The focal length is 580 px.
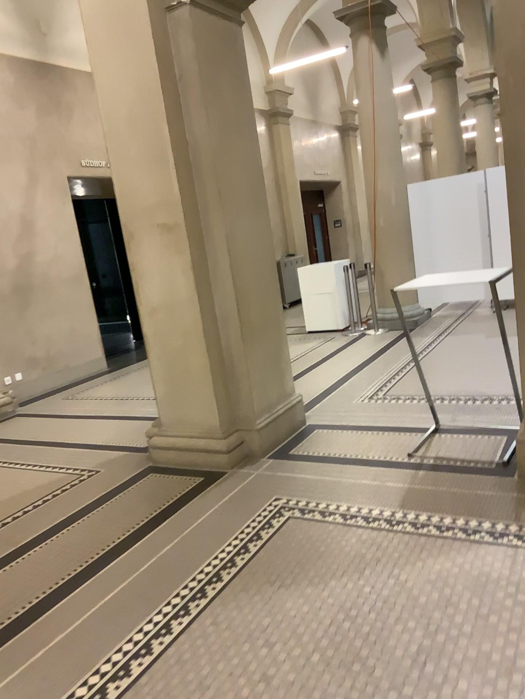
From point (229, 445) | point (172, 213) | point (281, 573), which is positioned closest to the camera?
point (281, 573)

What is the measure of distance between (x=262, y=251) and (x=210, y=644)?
273 cm

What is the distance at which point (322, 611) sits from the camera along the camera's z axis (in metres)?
2.39

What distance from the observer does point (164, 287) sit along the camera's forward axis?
3961 mm

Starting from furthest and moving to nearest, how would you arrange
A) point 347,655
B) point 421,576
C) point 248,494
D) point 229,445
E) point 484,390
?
point 484,390 → point 229,445 → point 248,494 → point 421,576 → point 347,655

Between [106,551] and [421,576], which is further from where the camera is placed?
[106,551]

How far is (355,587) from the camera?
2.52m

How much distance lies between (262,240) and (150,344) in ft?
3.63

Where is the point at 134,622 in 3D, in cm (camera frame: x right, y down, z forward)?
(-54, 120, 250)

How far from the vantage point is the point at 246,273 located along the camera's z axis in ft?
13.6

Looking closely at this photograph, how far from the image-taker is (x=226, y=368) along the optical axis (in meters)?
4.09

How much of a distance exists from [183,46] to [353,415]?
9.73ft

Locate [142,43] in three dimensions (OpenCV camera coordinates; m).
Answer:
(-0.74, -1.85, 3.62)

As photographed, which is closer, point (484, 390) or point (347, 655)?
point (347, 655)

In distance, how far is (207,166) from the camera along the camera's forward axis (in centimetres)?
389

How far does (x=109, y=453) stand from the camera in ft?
15.3

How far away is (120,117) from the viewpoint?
152 inches

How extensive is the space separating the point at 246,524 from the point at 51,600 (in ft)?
3.41

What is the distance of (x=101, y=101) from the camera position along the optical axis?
13.1 feet

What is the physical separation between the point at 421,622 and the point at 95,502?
2301 millimetres

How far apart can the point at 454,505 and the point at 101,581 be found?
186cm

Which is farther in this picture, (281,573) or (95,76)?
(95,76)

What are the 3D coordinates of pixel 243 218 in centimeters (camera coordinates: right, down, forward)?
(-12, -86, 407)
